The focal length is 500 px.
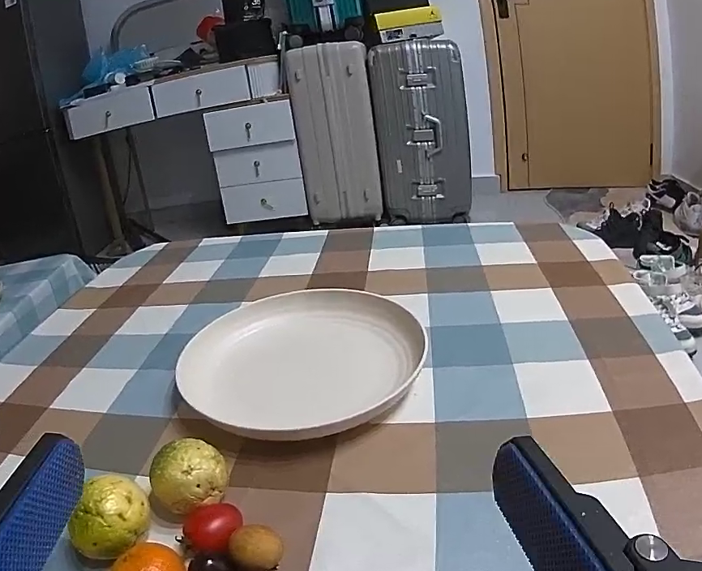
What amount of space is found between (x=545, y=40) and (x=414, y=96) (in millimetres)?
1136

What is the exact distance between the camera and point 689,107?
238.8cm

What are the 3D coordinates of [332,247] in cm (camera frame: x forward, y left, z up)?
(66.4, 2.4, 5.0)

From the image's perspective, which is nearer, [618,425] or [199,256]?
[618,425]

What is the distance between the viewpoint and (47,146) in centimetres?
192.4

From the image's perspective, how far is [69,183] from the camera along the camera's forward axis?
2052 mm

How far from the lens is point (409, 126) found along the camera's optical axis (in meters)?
2.23

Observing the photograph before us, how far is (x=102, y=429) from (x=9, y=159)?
90.43 inches

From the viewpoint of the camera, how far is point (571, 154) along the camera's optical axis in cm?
284.6

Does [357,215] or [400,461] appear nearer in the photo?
[400,461]

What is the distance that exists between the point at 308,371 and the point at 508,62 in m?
2.81

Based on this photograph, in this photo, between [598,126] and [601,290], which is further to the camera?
[598,126]

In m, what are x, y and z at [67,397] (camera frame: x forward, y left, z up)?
(0.396, 0.259, -0.103)

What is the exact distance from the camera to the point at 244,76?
2.10 m

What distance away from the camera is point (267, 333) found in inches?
17.92

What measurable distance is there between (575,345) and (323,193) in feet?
6.84

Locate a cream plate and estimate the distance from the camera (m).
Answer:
(301, 365), 0.408 m

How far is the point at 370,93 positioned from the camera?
2.21 metres
